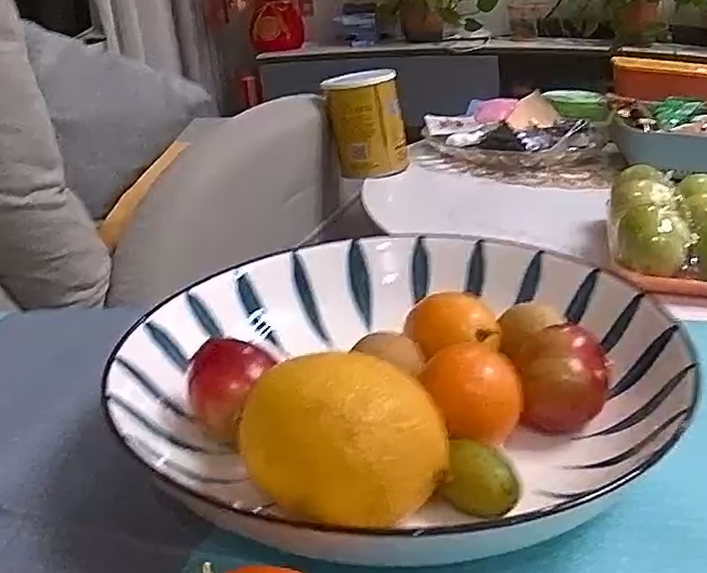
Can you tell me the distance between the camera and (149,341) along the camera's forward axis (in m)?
0.262

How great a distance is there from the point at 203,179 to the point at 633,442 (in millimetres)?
573

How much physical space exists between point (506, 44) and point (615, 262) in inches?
68.03

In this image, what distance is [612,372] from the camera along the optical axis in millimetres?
255

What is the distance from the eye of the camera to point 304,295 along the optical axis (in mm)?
313

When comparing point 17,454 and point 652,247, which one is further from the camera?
point 652,247

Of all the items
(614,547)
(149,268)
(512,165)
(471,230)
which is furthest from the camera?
(512,165)

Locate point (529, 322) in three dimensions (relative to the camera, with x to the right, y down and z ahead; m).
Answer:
(0.058, 0.010, 0.261)

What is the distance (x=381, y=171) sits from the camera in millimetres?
953

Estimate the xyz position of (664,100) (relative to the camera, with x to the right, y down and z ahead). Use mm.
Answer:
(419, -264, 1017)

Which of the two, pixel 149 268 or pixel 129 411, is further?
pixel 149 268

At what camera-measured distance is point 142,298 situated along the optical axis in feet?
2.176

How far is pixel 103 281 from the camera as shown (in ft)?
2.135

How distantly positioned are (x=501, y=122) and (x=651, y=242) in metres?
0.496

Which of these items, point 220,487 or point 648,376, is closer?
point 220,487

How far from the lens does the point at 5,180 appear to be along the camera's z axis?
524 millimetres

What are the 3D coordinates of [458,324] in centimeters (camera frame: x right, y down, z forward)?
(3.3, 1.1, 25.5)

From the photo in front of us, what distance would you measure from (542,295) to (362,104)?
66.1cm

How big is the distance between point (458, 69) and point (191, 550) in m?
2.162

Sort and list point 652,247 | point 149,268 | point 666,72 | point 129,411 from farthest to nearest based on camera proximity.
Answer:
point 666,72 → point 149,268 → point 652,247 → point 129,411

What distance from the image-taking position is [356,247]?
0.322 meters

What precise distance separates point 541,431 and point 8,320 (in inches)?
10.20

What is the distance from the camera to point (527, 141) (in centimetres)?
96.5
